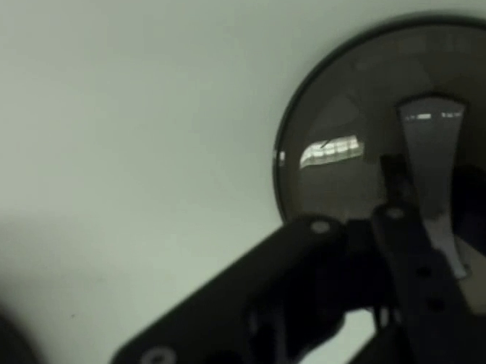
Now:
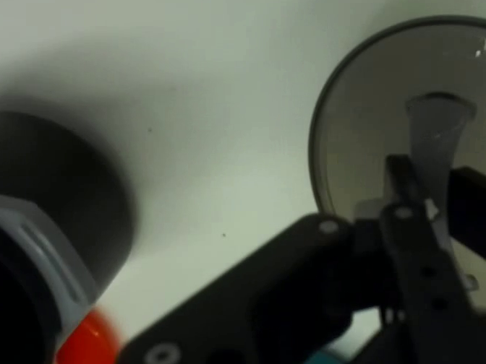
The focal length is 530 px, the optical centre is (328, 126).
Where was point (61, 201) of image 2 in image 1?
out of view
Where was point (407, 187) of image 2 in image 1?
on the gripper
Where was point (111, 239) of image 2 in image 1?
out of view
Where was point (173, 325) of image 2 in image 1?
on the gripper
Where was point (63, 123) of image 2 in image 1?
out of view
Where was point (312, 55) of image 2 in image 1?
hidden
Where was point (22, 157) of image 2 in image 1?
out of view
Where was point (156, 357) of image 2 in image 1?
on the gripper
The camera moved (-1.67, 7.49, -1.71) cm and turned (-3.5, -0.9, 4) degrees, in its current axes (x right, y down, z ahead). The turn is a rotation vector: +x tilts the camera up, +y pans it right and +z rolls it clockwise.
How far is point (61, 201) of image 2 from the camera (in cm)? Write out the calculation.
Match in image 1: out of view, so can't triangulate
Depth ≈ 22.3 cm
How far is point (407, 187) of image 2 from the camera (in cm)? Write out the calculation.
Match in image 1: it moves with the camera, so can't triangulate
Depth ≈ 14.3 cm
